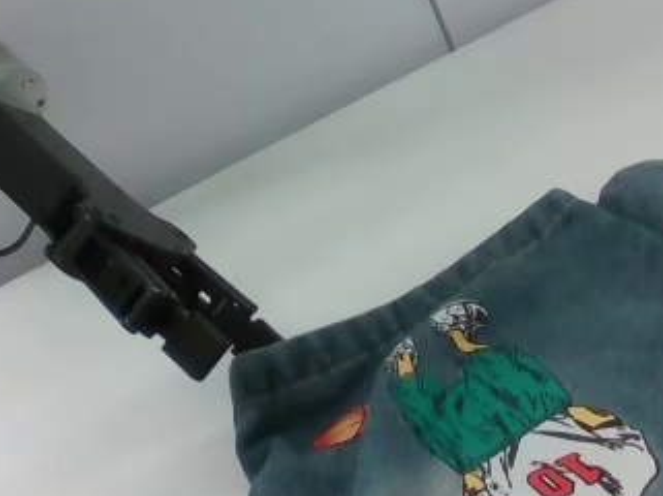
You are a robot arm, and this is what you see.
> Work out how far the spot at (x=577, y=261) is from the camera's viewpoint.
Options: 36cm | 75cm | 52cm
52cm
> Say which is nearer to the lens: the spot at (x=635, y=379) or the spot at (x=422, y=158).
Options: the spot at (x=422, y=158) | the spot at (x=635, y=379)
the spot at (x=635, y=379)
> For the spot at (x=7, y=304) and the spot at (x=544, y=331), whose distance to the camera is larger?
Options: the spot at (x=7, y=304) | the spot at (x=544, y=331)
the spot at (x=7, y=304)
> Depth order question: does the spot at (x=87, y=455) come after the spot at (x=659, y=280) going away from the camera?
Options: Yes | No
Yes
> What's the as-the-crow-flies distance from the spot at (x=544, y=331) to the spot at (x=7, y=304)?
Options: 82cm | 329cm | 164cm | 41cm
41cm
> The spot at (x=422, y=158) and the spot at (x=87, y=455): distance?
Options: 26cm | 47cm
26cm
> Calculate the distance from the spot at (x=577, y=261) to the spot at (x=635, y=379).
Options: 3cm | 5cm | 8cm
8cm
